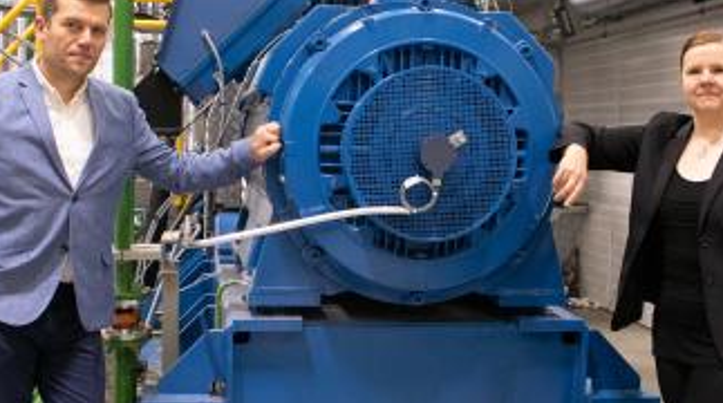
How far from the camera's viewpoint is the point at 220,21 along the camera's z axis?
10.4ft

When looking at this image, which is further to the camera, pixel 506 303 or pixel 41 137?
pixel 506 303

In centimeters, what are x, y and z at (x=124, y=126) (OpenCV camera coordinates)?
(-59, -18, 258)

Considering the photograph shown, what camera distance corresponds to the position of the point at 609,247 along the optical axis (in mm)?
7840

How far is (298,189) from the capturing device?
265 centimetres

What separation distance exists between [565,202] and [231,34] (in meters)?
1.16

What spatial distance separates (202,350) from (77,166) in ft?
2.17

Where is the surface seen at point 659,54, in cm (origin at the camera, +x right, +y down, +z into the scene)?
(198, -97, 702)

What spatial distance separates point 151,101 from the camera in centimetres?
377

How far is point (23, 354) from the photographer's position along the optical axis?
2422 mm

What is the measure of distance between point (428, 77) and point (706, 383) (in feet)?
3.25

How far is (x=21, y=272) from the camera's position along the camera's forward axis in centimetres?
237

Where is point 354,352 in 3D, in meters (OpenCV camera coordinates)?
(-0.02, 0.41, 2.80)

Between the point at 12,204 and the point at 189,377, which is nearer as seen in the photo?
the point at 12,204

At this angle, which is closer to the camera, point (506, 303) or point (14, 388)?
point (14, 388)

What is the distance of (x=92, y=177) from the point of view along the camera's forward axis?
245 cm

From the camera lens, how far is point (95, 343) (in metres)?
2.54

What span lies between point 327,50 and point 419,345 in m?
0.83

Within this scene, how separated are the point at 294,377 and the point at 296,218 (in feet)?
1.42

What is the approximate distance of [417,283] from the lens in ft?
9.01

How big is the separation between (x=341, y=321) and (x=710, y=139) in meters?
1.04
